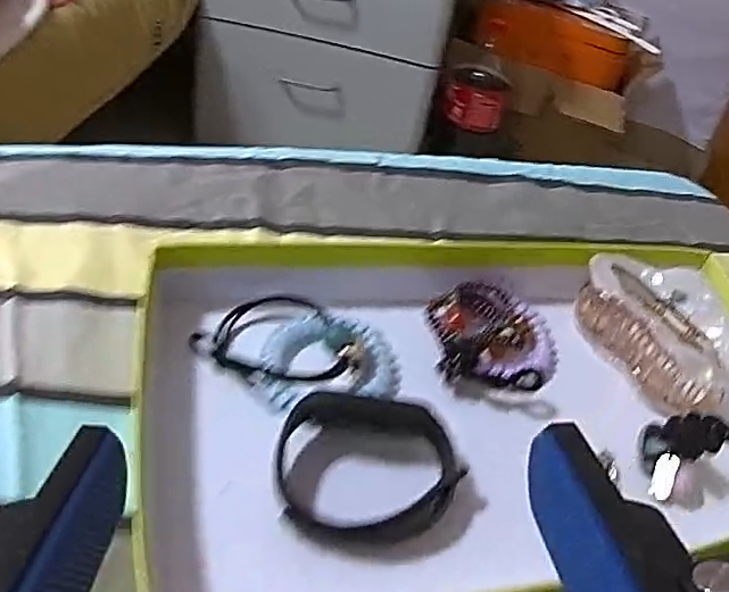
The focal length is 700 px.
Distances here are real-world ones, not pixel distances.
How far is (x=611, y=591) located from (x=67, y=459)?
81 mm

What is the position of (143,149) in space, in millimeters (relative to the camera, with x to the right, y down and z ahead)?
(-120, -80, 363)

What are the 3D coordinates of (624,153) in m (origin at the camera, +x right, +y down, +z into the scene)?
(0.586, -0.310, 1.466)

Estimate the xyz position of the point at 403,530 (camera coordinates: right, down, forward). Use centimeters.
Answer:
(1.3, 7.7, 22.2)

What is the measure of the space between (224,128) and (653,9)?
894mm

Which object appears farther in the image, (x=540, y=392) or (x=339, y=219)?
(x=339, y=219)

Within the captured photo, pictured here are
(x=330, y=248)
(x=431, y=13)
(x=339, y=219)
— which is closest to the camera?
(x=330, y=248)

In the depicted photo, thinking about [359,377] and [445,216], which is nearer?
[359,377]

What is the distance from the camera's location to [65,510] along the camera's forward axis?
0.089 m

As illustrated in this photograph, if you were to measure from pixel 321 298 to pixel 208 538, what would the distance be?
0.119 metres

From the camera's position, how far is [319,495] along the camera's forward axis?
0.238 meters

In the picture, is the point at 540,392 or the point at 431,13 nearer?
the point at 540,392

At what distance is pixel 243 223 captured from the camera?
0.334 meters

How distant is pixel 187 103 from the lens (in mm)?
1180

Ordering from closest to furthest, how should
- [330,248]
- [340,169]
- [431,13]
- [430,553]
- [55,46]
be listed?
1. [430,553]
2. [330,248]
3. [340,169]
4. [55,46]
5. [431,13]

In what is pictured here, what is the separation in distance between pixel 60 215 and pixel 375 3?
29.45 inches

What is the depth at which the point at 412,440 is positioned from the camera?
0.858ft

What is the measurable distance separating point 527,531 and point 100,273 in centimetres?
20.7

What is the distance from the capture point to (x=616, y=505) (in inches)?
3.69

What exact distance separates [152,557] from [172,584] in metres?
0.011

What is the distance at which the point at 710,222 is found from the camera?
41.8 centimetres

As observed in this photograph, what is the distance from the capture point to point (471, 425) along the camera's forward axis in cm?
27.2

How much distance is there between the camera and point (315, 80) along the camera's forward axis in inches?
41.13
